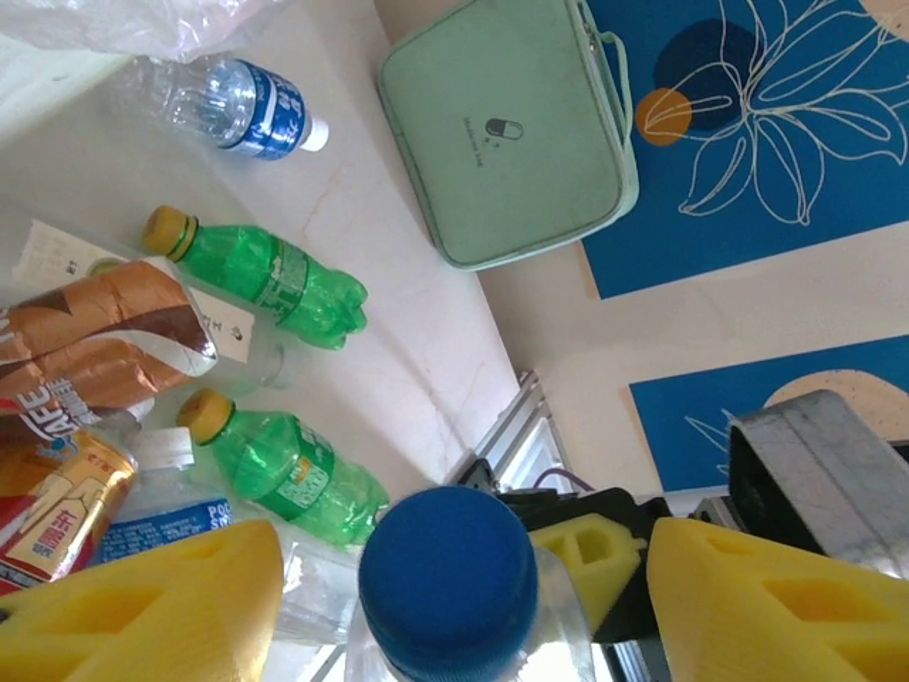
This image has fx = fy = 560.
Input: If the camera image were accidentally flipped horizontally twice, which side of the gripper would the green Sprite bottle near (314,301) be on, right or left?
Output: left
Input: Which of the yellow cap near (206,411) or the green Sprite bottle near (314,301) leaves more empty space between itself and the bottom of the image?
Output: the green Sprite bottle
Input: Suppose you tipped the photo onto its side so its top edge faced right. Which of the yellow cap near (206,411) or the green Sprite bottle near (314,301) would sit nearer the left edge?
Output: the yellow cap
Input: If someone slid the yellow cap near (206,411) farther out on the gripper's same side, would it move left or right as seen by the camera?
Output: left
